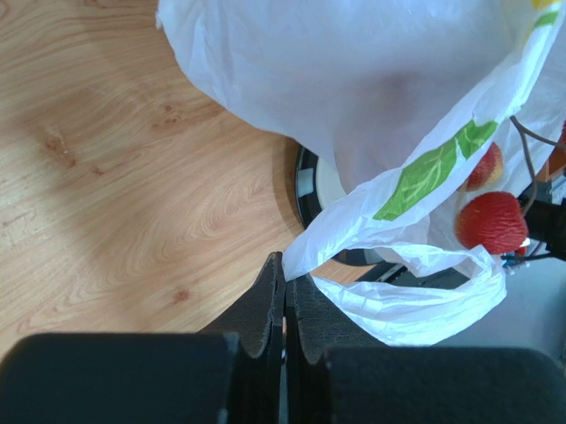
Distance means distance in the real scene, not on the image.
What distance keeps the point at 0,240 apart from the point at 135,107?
0.478 feet

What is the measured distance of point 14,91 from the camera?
0.281m

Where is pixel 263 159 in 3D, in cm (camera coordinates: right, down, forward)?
(-1.9, -5.2, 39.2)

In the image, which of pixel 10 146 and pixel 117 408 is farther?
pixel 10 146

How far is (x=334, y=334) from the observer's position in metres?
0.079

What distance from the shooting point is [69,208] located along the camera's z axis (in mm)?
316

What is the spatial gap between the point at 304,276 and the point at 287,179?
29.7cm

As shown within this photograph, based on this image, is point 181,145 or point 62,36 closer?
point 62,36

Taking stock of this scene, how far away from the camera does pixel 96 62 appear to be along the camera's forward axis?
0.302 meters

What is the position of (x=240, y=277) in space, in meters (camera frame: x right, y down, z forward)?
(-0.045, 0.070, 0.411)

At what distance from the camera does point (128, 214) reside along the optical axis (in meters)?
0.340

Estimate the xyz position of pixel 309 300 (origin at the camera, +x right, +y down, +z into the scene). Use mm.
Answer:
(7, 23, 99)

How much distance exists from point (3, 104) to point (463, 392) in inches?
13.44

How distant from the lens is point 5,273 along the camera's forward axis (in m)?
0.304

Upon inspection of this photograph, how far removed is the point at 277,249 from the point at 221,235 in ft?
0.223

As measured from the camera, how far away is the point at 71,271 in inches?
12.93

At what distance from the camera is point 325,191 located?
42.3cm

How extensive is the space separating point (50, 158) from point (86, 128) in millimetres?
35

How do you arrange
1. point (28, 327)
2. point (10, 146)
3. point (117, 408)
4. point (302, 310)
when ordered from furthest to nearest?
1. point (28, 327)
2. point (10, 146)
3. point (302, 310)
4. point (117, 408)

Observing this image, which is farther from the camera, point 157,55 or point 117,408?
point 157,55

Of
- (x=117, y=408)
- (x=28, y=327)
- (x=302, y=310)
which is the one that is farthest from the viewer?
(x=28, y=327)

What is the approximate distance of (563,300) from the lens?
31.95 inches

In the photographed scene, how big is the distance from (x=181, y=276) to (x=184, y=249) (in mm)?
28
